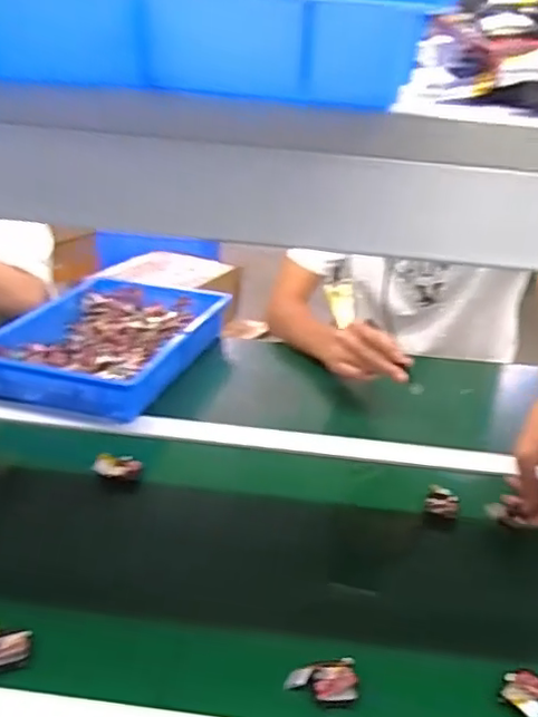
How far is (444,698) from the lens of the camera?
48.5cm

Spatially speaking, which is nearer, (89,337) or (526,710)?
(526,710)

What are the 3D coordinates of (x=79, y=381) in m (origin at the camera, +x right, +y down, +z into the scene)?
(-0.240, 0.043, 0.873)

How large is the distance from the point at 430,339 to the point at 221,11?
93.1 cm

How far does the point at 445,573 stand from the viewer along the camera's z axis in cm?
79.9

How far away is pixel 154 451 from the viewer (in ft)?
3.08

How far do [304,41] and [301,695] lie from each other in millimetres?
440

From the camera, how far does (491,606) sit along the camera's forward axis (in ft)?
2.51

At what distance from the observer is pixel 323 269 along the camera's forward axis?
3.813ft

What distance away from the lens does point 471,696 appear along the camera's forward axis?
485 mm

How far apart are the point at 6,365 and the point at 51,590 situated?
1.513 ft

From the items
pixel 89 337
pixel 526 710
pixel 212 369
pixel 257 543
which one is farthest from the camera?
pixel 212 369

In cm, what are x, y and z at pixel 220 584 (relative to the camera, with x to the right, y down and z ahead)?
(-6.1, 29.3, 79.8)

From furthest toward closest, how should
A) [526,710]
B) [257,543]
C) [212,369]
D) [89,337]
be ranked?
[212,369], [89,337], [257,543], [526,710]

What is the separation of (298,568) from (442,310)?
20.64 inches

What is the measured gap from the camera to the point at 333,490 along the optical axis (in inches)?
39.21

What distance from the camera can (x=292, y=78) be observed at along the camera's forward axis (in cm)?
27.4

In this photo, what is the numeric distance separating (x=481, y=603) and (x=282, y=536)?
0.876 ft

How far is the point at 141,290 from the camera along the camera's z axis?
1.13 metres

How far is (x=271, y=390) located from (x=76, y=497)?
41.7cm

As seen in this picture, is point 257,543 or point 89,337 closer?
point 257,543

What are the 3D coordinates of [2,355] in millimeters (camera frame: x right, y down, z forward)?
(-352, 10, 920)

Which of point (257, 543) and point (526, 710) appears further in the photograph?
point (257, 543)
